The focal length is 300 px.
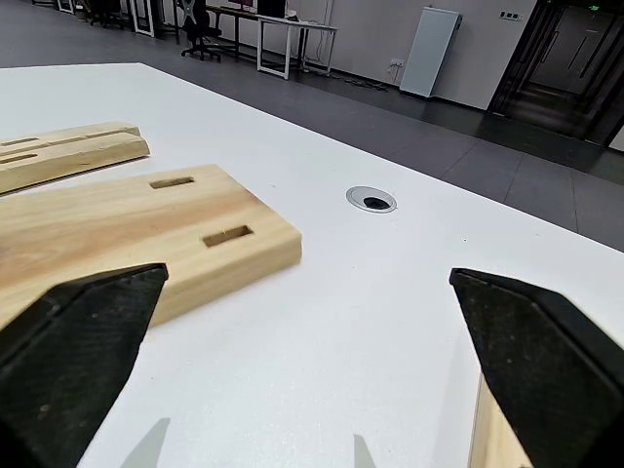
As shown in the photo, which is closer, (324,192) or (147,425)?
(147,425)

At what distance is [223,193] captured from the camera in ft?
0.837

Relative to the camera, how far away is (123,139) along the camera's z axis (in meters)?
0.315

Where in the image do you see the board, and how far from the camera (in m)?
[126, 229], 0.200 m

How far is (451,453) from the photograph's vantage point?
143mm

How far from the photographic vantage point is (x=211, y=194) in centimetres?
25.2

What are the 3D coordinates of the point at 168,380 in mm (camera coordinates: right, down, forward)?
(-71, 64, 148)

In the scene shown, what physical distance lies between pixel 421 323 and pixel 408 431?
0.245 feet

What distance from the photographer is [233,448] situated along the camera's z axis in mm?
131

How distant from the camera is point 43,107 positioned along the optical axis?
15.87 inches

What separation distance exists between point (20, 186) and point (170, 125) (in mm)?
214

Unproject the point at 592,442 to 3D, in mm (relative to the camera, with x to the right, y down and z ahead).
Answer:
(48, 32, 49)

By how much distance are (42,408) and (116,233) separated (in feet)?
0.558

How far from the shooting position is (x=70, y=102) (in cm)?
43.0

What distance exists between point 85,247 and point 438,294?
244 mm

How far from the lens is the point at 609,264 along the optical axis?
30.9cm

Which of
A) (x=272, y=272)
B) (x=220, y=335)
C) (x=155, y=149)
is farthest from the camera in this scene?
(x=155, y=149)

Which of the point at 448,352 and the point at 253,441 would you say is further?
the point at 448,352
